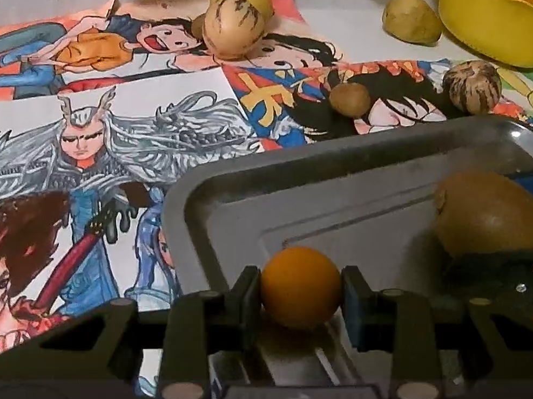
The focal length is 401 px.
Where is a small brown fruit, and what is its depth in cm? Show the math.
Location: (349, 100)
Opposite edges: (336, 85), (365, 114)
Size in the image = √((365 - 336)² + (114 - 85)²) = 41 px
Physical size ≈ 2.9 cm
Depth = focal length · physical size / size in the image = 401 · 2.9 / 41 = 28.4 cm
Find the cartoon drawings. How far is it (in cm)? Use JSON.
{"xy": [81, 140], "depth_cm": 22.1}
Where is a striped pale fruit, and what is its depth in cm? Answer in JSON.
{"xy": [236, 27], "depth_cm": 30.3}
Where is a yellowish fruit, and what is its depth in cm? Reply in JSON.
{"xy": [411, 20], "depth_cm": 41.2}
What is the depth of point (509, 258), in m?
0.161
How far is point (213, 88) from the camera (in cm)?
28.4
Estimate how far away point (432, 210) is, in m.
0.234
